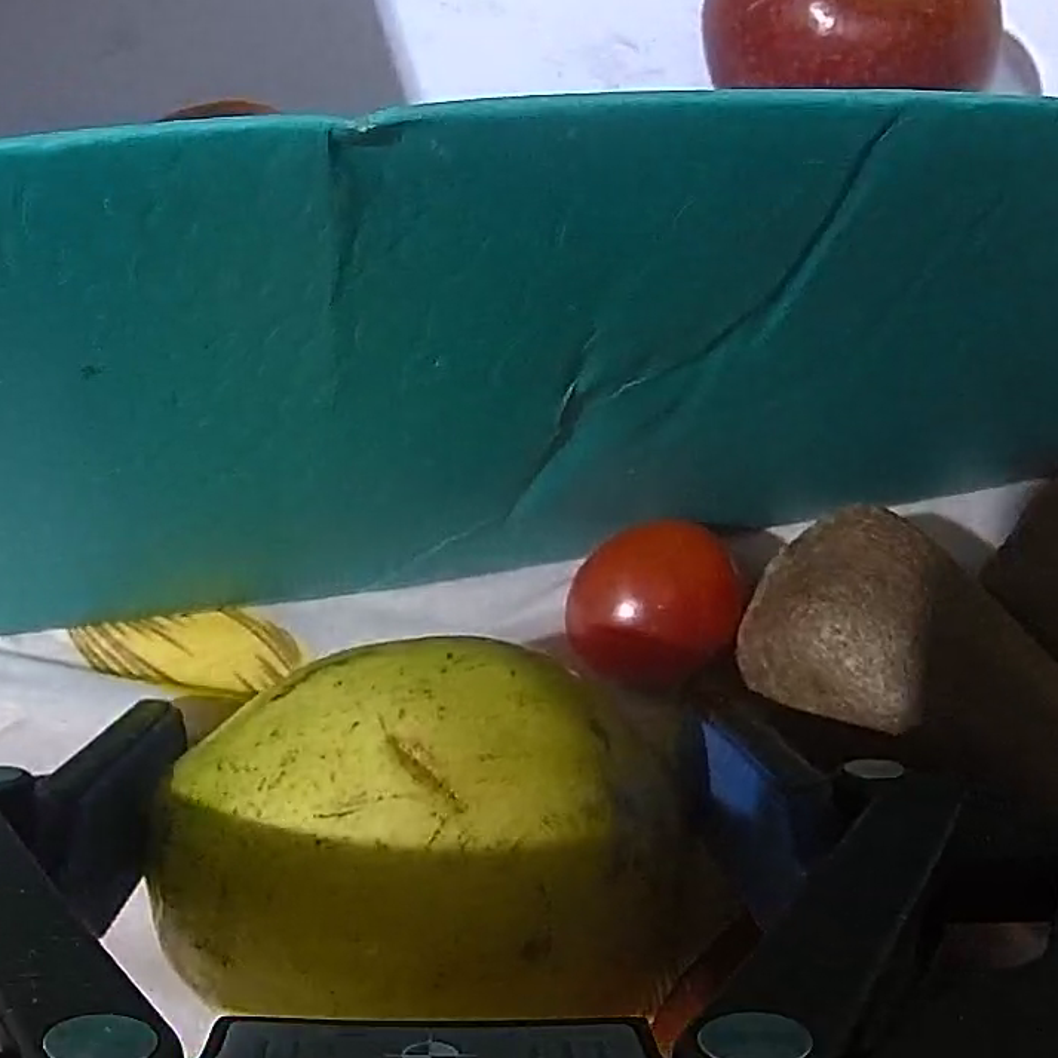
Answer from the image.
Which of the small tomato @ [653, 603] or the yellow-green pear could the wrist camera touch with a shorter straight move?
the yellow-green pear

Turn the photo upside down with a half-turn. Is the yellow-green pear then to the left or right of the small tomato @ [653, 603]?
right

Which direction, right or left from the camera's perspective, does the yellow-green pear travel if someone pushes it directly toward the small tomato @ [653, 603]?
right

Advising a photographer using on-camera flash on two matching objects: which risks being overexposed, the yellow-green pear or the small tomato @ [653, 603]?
the yellow-green pear

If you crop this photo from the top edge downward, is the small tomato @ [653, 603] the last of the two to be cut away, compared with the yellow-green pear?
no

